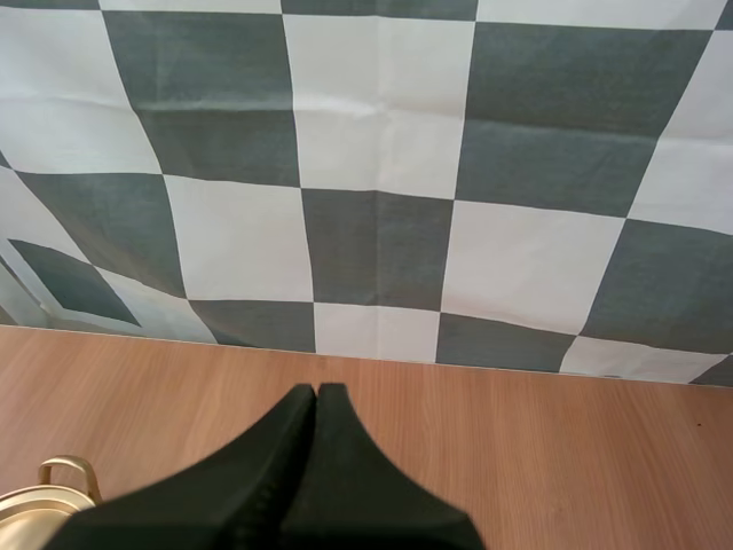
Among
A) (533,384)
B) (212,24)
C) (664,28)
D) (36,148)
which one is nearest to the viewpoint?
(664,28)

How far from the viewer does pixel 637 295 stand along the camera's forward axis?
448mm

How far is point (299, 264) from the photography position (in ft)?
1.705

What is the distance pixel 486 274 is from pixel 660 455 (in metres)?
0.280

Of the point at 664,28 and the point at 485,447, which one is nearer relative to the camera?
the point at 664,28

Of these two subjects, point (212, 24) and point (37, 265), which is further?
point (37, 265)

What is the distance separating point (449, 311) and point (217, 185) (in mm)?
296

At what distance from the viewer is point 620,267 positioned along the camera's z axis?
1.423ft

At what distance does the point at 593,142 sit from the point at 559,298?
6.85 inches

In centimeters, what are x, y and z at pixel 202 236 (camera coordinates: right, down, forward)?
(-19.3, -5.0, 51.1)

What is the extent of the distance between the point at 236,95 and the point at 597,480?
0.534 meters

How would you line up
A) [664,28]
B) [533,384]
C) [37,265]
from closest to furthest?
1. [664,28]
2. [533,384]
3. [37,265]

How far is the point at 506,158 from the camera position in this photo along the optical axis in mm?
396

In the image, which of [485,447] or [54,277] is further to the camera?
[54,277]

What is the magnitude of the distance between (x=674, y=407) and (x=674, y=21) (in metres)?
0.426

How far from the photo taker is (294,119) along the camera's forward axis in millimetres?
413

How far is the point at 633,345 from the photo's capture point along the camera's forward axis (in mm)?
498

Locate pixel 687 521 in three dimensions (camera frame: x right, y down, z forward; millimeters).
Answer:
(319, 243, 441)

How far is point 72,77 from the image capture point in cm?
41.2

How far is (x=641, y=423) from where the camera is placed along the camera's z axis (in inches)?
20.12

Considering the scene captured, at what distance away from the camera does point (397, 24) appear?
0.346m

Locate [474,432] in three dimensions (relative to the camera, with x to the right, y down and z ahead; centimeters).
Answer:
(12.1, 17.6, 50.9)

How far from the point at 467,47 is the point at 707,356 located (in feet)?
1.404
